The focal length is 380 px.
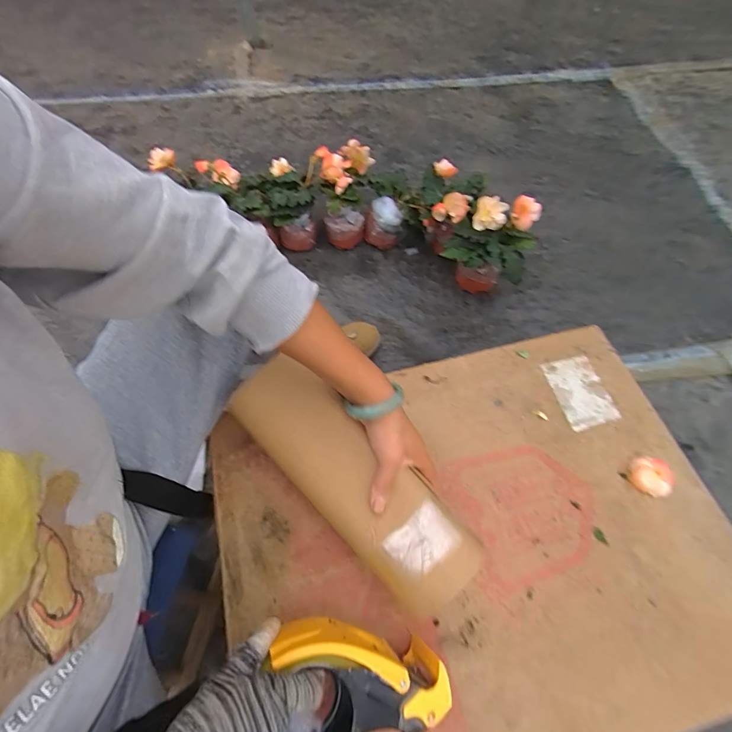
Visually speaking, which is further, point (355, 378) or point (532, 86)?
point (532, 86)

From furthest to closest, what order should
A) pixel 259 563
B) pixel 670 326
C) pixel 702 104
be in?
pixel 702 104 → pixel 670 326 → pixel 259 563

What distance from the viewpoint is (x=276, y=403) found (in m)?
0.405

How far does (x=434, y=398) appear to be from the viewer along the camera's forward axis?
0.531 m

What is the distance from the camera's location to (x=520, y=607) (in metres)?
0.409

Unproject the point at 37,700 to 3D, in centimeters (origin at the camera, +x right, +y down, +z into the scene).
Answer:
(-20.2, 20.5, 23.3)

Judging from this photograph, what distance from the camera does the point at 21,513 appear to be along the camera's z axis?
0.172 metres

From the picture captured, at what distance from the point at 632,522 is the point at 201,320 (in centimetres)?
51.4

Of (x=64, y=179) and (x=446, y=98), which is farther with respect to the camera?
(x=446, y=98)

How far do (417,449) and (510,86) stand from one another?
1763 millimetres

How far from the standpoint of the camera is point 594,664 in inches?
15.01

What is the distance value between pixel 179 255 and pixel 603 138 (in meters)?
1.522

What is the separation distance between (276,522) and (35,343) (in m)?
0.318

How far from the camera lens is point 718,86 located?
51.76 inches

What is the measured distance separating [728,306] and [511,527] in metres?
0.849

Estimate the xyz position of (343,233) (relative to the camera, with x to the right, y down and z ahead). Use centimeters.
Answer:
(-5.7, -33.3, 95.3)

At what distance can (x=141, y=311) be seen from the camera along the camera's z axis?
0.878ft

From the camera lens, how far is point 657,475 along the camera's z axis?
17.74 inches

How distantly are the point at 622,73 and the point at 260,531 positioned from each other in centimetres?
202.8

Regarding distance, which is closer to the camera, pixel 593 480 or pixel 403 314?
pixel 593 480

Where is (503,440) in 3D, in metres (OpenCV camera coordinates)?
(0.179, 0.098, 0.494)

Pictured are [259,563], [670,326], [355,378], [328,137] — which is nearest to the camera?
[355,378]

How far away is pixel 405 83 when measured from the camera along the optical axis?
4.637 feet
